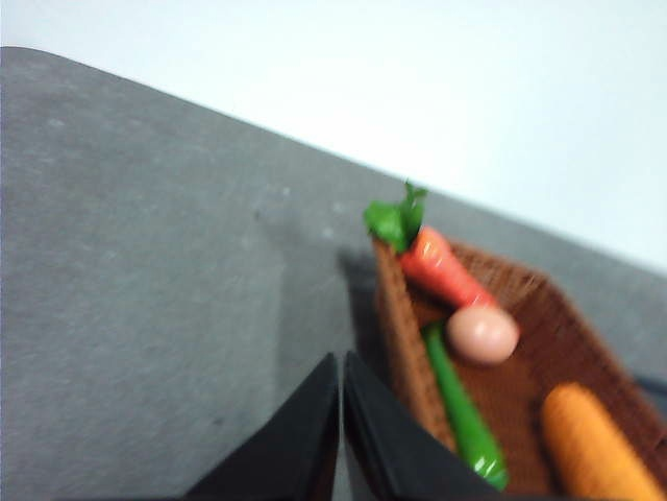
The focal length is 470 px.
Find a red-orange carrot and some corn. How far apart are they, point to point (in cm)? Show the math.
Red-orange carrot: at (443, 266), depth ≈ 39.7 cm
Corn: at (594, 444), depth ≈ 29.8 cm
Offset in the image plane ≈ 13.0 cm
Depth offset = 39.7 - 29.8 = 9.9 cm
Total distance = sqrt(offset in the image plane^2 + depth offset^2) = sqrt(13.0^2 + 9.9^2) = 16.3 cm
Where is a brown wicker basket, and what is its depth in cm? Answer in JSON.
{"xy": [394, 324], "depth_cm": 30.7}
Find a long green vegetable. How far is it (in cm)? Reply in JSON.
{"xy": [464, 412], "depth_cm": 28.0}
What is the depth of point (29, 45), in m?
0.666
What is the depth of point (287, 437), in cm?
8.1
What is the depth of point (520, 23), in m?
0.700
